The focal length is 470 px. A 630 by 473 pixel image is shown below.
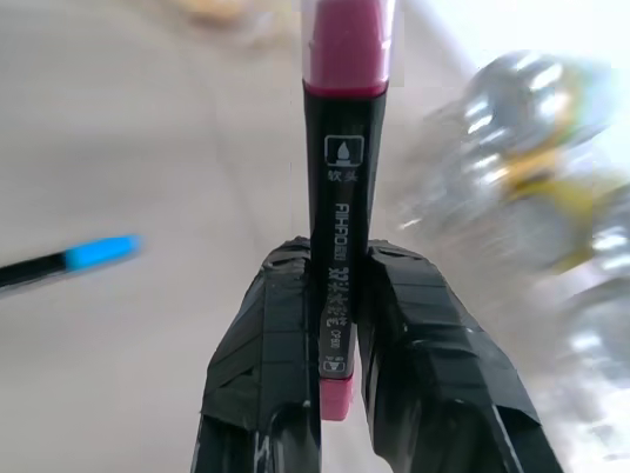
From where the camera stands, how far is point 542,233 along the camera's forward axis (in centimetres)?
29.0

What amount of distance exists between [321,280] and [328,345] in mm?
16

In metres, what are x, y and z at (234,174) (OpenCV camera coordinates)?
(-0.055, -0.042, 0.311)

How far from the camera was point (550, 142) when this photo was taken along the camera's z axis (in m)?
0.288

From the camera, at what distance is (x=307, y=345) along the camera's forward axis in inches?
2.49

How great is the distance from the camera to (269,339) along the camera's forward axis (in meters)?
0.064

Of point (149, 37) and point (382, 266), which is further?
point (149, 37)

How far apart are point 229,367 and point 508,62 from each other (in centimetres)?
28.6

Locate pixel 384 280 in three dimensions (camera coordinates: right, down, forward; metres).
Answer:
(0.012, 0.007, 0.080)

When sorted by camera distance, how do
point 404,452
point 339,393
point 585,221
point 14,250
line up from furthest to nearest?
point 585,221 > point 14,250 > point 339,393 > point 404,452

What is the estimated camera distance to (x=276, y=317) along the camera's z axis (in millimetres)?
69

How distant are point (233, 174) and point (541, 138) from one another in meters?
0.194

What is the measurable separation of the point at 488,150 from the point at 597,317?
0.115 m

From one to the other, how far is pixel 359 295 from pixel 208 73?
30.8 centimetres

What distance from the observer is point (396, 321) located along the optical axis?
70 millimetres

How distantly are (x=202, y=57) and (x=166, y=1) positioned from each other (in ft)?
0.191

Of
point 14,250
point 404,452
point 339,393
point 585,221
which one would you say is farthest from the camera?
point 585,221

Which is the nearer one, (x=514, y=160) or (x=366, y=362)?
(x=366, y=362)

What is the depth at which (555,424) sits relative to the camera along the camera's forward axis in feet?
0.977

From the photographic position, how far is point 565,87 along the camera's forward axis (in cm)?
29.7

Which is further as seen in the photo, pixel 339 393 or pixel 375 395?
pixel 339 393

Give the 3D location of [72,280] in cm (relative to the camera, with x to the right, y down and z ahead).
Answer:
(-11.9, 2.2, 21.9)

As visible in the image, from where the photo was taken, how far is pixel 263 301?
73 mm
